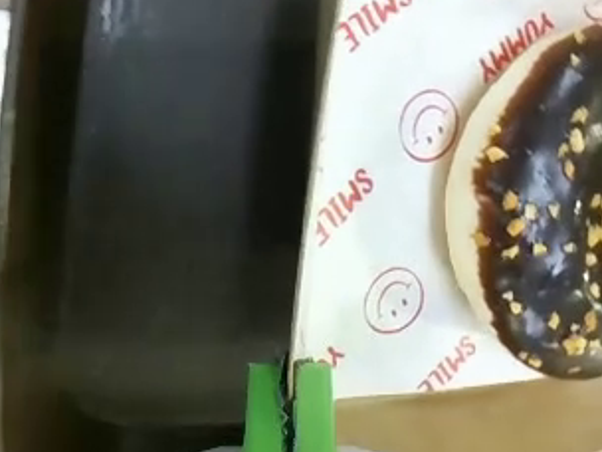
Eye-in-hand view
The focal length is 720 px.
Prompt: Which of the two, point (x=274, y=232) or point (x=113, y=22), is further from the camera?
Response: I'd go with point (x=274, y=232).

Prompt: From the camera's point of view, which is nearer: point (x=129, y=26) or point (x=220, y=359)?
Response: Pretty sure it's point (x=129, y=26).

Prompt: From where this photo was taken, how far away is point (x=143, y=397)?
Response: Point (x=143, y=397) sits about 19.1 cm away.

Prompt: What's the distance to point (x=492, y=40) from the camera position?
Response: About 15.9 cm.

